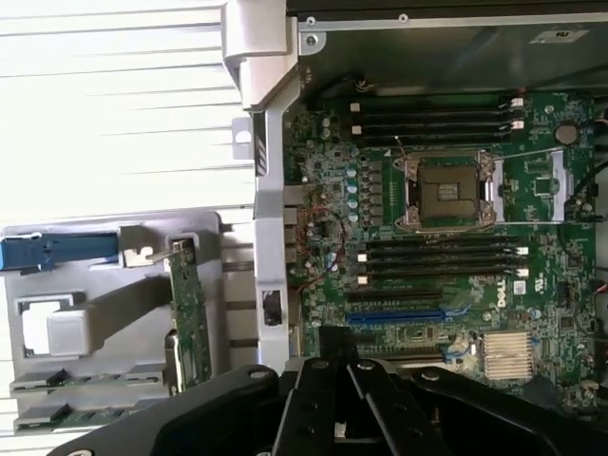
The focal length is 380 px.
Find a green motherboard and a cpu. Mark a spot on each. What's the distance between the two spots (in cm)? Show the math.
Green motherboard: pixel (448, 193), depth ~ 35.4 cm
Cpu: pixel (36, 328), depth ~ 35.1 cm
Gap across the image ~ 41.2 cm
Depth gap = 35.4 - 35.1 = 0.3 cm
Distance = sqrt(gap across the image**2 + depth gap**2) = sqrt(41.2**2 + 0.3**2) = 41.2 cm
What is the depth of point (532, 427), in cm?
8.0
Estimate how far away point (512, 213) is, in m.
0.360
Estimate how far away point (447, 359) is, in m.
0.352
